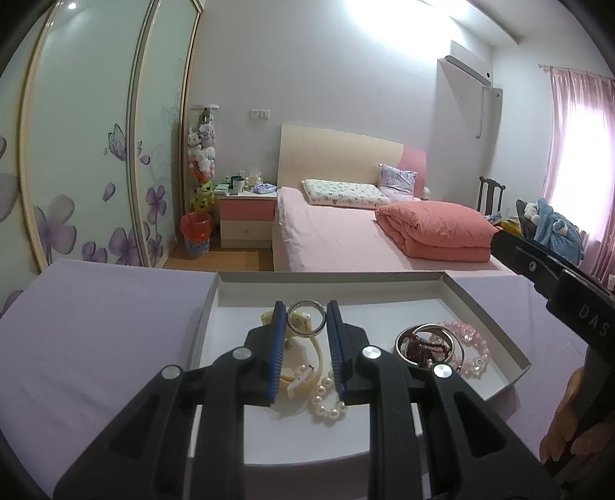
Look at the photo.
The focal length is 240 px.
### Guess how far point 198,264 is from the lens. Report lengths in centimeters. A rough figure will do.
163 centimeters

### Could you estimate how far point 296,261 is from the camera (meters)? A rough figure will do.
1.02 meters

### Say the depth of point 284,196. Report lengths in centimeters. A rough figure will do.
180 centimeters

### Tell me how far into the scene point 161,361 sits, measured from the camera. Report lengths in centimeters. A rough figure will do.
17 centimeters

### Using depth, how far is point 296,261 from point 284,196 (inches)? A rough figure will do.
36 inches

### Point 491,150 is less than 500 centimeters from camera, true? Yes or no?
yes

